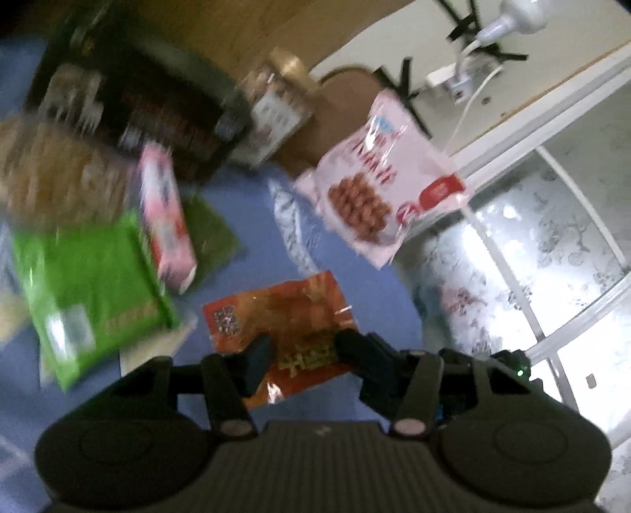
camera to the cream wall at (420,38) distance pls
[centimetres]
~34.7cm.
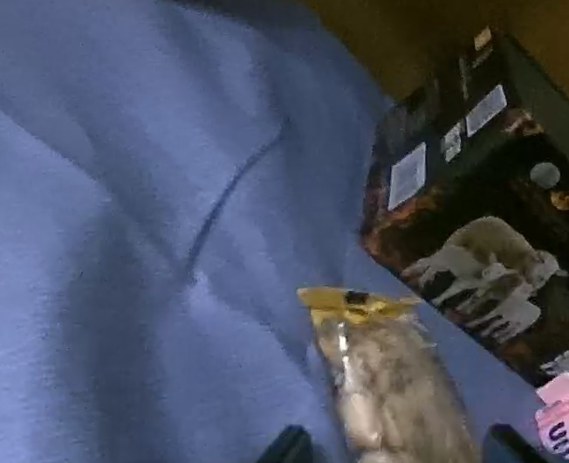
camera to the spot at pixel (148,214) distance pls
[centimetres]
~18.0cm.
